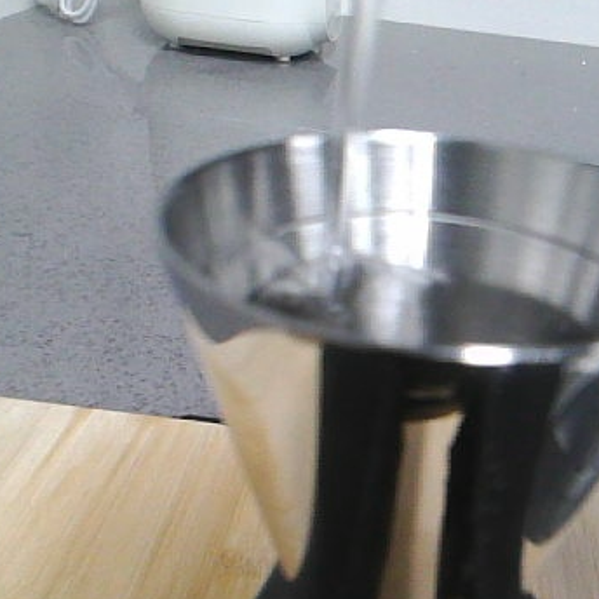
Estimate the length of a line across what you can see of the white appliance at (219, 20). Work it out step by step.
Physical span ≈ 21.2 cm
Edges: (147, 20), (338, 20)
Span in pixels = 338 - 147 = 191 px
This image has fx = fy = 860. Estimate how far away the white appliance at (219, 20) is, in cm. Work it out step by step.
Depth = focal length · physical span / span in pixels = 860 · 21.2 / 191 = 95.5 cm
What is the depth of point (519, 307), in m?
0.113
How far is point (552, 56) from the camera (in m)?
1.161
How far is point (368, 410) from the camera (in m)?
0.060
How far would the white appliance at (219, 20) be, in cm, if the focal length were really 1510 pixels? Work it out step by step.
Depth = focal length · physical span / span in pixels = 1510 · 21.2 / 191 = 167.6 cm
